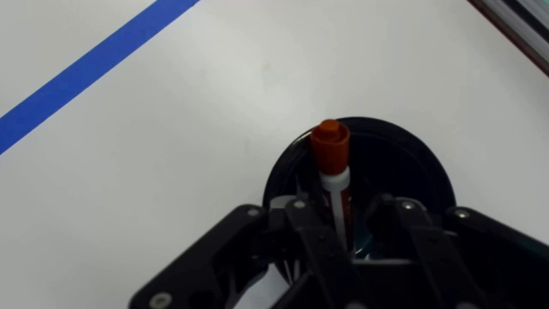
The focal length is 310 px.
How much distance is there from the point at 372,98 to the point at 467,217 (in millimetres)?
170

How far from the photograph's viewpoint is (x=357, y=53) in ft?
0.90

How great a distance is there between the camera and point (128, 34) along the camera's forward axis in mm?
261

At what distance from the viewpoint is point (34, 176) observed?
0.24m

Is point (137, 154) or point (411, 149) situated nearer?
point (411, 149)

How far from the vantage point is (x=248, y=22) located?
0.27 metres

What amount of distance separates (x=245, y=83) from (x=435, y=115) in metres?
0.17

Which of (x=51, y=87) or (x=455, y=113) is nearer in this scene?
(x=51, y=87)

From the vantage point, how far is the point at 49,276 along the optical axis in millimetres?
226

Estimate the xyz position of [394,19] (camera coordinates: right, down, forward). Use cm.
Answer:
(10.6, -12.2, 28.3)

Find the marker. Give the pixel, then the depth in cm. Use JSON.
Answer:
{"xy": [330, 149], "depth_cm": 15.0}

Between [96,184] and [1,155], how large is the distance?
7.4 centimetres

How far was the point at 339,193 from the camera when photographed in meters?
0.17

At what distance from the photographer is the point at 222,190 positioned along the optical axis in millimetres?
245

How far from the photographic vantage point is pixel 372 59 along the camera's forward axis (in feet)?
0.90

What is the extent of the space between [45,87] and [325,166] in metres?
0.23

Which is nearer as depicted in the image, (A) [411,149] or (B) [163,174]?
(A) [411,149]

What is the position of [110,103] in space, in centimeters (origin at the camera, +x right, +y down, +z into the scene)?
(-13.2, -4.2, 25.0)
